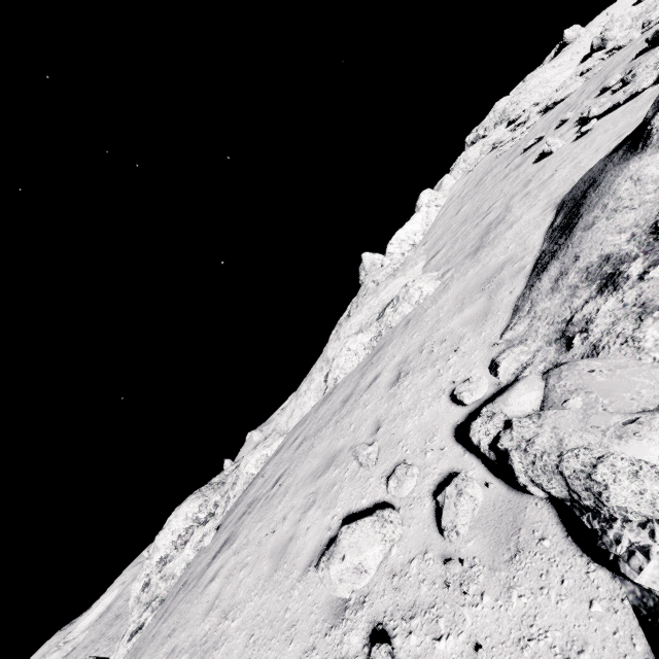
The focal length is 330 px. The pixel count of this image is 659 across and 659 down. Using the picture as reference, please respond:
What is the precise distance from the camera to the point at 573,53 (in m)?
57.8

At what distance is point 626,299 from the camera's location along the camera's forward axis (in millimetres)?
3680

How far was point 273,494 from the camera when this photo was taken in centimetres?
830

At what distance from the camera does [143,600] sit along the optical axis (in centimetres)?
1196

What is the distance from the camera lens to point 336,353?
12.7 m

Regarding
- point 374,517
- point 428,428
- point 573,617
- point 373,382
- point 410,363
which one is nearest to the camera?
point 573,617

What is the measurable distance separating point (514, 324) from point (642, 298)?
198 cm

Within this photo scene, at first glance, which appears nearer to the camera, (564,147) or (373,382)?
(373,382)

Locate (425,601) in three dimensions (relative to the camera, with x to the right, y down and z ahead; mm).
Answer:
(953, 2696, 3262)

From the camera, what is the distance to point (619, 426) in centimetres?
266

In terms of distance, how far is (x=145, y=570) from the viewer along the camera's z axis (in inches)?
522

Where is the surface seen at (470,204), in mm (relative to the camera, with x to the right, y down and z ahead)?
(7018, -6247, 16453)

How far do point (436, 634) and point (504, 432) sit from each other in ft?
6.41

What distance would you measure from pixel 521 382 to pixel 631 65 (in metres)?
18.4

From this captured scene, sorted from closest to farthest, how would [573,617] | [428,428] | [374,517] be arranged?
1. [573,617]
2. [374,517]
3. [428,428]

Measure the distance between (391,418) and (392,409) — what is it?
0.86ft

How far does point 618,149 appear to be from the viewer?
244 inches

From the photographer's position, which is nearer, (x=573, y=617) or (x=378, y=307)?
(x=573, y=617)

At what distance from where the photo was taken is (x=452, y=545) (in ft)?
11.5

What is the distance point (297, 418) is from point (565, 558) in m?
11.1

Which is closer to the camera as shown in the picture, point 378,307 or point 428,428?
point 428,428

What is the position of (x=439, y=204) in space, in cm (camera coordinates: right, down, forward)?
(813, -928, 2444)

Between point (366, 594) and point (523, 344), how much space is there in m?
3.93
